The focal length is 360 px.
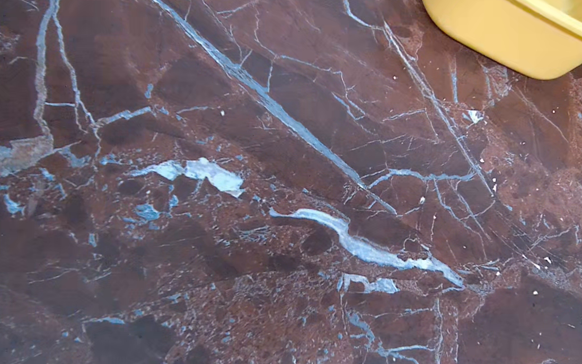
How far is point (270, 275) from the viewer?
7.85 inches

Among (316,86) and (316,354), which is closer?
(316,354)

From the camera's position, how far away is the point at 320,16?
252 millimetres

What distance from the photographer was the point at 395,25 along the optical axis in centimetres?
25.8

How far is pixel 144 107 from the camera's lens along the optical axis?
21.9 cm

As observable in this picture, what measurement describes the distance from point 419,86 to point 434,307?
0.143m

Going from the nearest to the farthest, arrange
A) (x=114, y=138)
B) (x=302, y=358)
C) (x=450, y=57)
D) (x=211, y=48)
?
(x=302, y=358)
(x=114, y=138)
(x=211, y=48)
(x=450, y=57)

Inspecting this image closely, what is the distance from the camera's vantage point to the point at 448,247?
214mm

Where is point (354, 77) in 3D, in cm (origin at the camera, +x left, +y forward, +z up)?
(-4.4, 24.1, 6.6)

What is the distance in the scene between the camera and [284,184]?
0.215 meters

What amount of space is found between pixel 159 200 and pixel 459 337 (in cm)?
18.6

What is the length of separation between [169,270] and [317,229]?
7.9 centimetres

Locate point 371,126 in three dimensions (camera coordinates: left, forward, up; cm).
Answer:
(-5.5, 23.3, 3.4)

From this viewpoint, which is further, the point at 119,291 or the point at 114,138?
the point at 114,138

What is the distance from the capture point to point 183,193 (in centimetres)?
20.8

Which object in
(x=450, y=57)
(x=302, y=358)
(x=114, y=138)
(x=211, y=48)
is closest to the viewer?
(x=302, y=358)

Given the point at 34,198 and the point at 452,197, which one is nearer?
the point at 34,198

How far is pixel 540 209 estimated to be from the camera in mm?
230

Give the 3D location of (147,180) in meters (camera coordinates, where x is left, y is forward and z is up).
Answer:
(0.072, 0.208, 0.000)

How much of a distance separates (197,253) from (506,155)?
0.216m

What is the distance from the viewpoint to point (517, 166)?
0.777 ft

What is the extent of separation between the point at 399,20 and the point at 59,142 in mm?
222

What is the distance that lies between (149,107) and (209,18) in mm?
66
